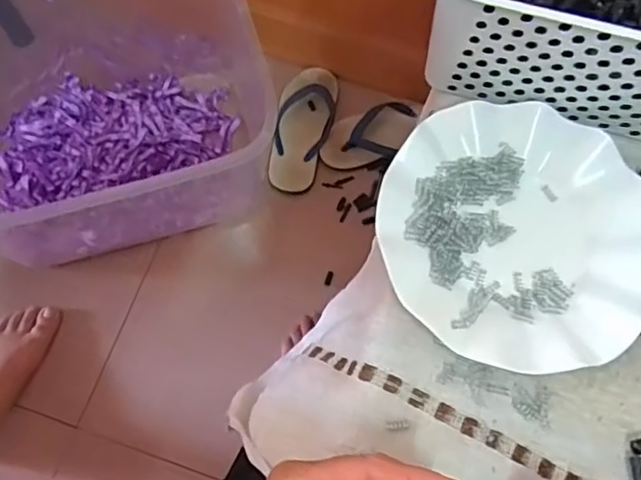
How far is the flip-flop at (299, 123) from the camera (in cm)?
95.7
